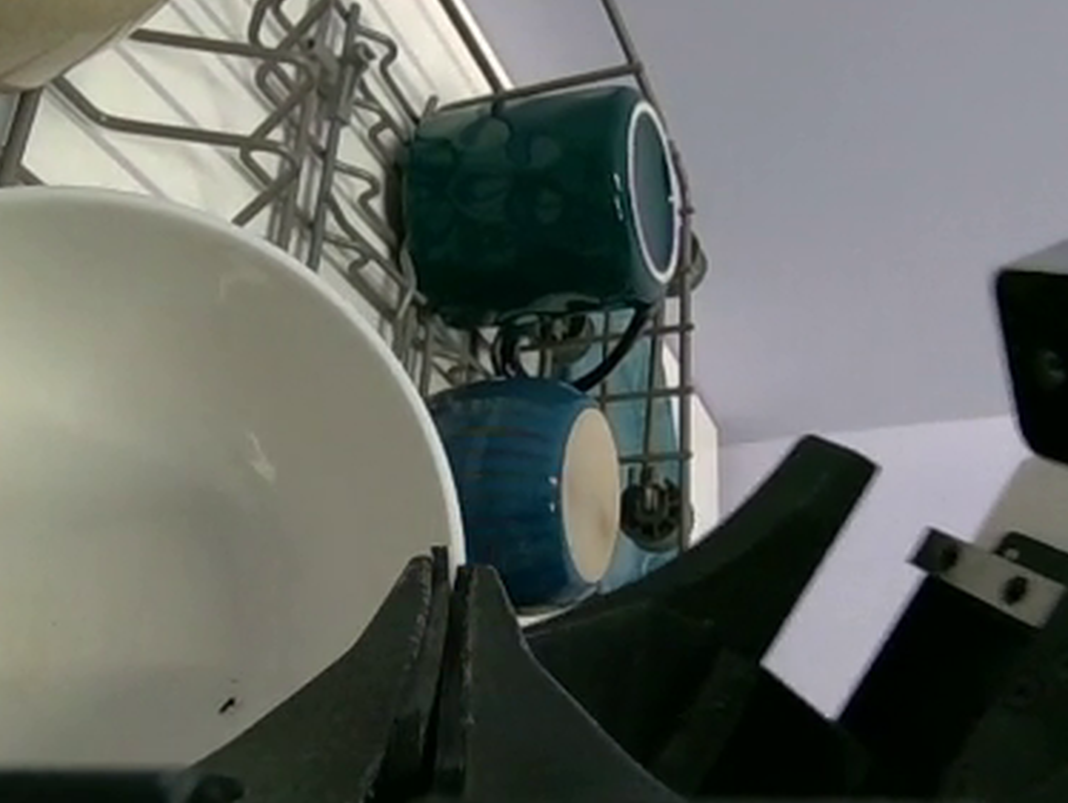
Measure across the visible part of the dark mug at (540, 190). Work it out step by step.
Actual span ≈ 8.0 cm
Edges: (530, 99), (554, 312)
Span in the image = √((554 - 530)² + (312 - 99)²) = 214 px
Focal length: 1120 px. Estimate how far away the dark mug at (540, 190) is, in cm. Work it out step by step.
Depth = focal length · actual span / span in the image = 1120 · 8.0 / 214 = 41.9 cm
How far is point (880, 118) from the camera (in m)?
0.59
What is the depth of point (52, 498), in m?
0.20
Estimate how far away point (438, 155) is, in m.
0.42
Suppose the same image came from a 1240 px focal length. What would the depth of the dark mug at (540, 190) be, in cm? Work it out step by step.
Depth = focal length · actual span / span in the image = 1240 · 8.0 / 214 = 46.4 cm
